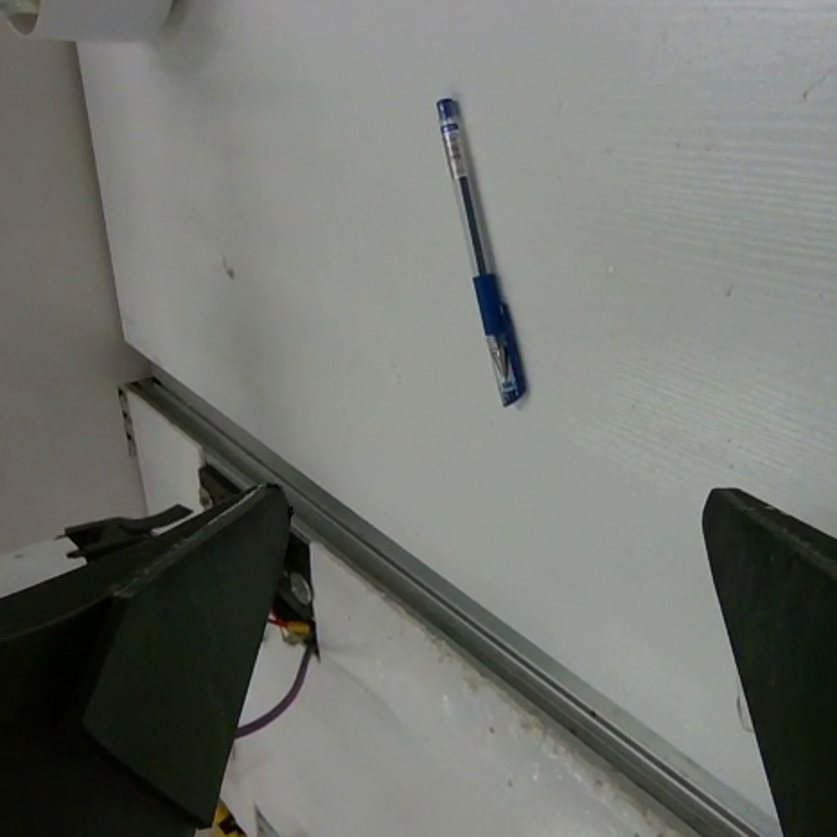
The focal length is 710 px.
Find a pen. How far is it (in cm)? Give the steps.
Position in the image: (494, 315)
Edges: (441, 101), (516, 401)
Span in the image = sqrt((516 - 441)^2 + (401 - 101)^2) = 309 px
Actual span: about 14.6 cm
Distance = focal length * actual span / span in the image = 710 * 14.6 / 309 = 33.5 cm
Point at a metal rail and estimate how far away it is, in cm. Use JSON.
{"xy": [634, 751], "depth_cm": 37.3}
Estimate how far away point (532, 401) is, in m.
0.346
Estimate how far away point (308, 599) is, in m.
0.588
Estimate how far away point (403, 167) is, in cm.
37.0
